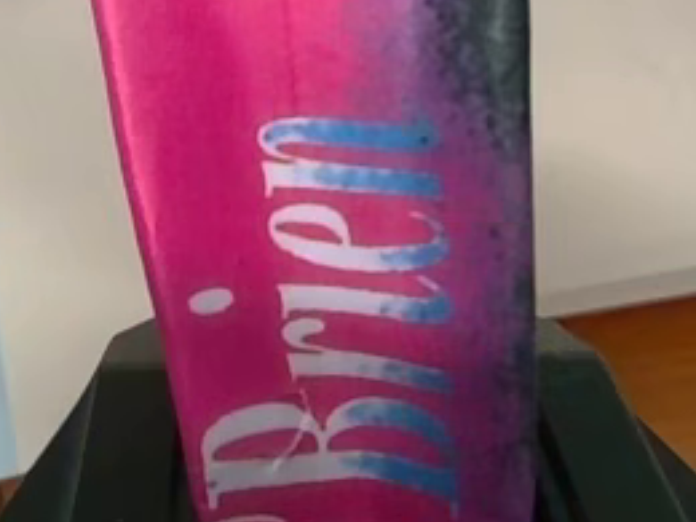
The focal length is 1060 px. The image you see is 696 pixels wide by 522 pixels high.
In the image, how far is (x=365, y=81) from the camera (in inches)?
2.29

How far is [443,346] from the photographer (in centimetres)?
6.0

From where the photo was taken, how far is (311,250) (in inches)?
2.32

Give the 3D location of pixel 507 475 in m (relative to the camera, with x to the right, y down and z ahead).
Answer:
(0.009, 0.012, 0.062)

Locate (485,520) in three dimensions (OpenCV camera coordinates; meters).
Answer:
(0.008, 0.015, 0.062)

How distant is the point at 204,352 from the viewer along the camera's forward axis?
5.9 cm

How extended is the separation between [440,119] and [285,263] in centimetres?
1.2

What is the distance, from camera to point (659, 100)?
33.4 cm

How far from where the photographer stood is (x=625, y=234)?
13.76 inches

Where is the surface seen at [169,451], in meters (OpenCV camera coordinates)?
(-0.011, 0.012, 0.066)

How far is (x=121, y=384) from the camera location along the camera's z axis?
0.071 meters

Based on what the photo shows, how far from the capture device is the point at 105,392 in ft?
0.233

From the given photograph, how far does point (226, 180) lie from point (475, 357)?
1.7 centimetres

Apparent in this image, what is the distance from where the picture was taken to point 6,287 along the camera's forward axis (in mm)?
626

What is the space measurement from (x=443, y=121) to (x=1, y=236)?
59.6 centimetres
